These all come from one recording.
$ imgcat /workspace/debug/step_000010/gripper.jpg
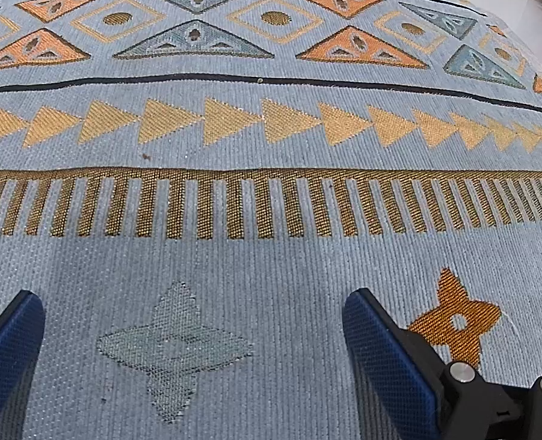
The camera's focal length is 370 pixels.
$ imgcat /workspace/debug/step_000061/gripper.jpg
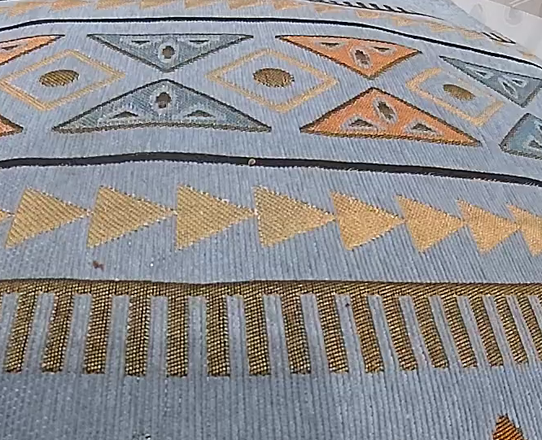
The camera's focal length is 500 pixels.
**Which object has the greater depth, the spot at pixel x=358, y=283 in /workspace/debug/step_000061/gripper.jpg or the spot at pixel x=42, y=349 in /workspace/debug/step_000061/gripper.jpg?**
Probably the spot at pixel x=358, y=283 in /workspace/debug/step_000061/gripper.jpg.

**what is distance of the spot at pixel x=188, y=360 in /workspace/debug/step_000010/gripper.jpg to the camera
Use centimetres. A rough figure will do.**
The depth is 10cm.

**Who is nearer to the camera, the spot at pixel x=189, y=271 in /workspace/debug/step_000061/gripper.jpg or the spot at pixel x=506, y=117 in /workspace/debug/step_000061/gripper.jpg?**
The spot at pixel x=189, y=271 in /workspace/debug/step_000061/gripper.jpg is closer to the camera.

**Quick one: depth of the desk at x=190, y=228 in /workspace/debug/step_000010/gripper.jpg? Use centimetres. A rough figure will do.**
Roughly 13cm.

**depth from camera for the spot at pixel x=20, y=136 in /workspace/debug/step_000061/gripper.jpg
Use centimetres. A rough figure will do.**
I'd say 18cm.

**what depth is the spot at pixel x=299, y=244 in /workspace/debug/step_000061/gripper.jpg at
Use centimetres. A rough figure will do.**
It's roughly 16cm from the lens.

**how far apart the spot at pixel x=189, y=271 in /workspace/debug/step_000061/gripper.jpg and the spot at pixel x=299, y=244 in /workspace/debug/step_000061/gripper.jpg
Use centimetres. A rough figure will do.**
roughly 4cm

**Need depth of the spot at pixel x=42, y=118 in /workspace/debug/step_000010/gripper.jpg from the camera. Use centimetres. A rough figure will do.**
14cm, roughly.

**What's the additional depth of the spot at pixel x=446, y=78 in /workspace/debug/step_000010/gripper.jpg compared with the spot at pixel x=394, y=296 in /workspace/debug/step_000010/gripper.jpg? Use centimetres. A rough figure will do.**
Something like 8cm.

